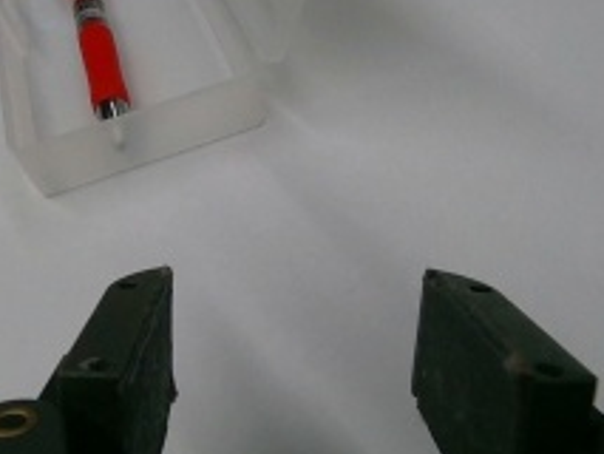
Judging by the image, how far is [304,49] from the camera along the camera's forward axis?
20.2 centimetres

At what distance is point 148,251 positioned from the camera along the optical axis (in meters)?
0.158

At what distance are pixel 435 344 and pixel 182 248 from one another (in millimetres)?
84

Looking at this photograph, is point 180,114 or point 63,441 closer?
point 63,441

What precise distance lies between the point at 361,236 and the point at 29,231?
0.297 feet

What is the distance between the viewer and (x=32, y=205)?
0.170 metres

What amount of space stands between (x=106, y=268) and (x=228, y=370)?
4.5 centimetres

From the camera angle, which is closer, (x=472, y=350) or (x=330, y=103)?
(x=472, y=350)

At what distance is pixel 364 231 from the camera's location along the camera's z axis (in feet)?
0.517

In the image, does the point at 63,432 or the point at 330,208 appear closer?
the point at 63,432

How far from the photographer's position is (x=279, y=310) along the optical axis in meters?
0.145

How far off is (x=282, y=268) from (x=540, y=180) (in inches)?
2.72

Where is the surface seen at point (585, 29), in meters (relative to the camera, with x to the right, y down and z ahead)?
(0.083, -0.058, 0.197)

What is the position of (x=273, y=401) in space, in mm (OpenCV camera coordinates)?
(-6, 38, 132)

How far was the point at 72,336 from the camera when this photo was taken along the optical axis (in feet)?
0.470

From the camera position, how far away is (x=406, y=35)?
202 mm

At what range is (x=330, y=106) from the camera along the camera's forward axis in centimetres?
18.5
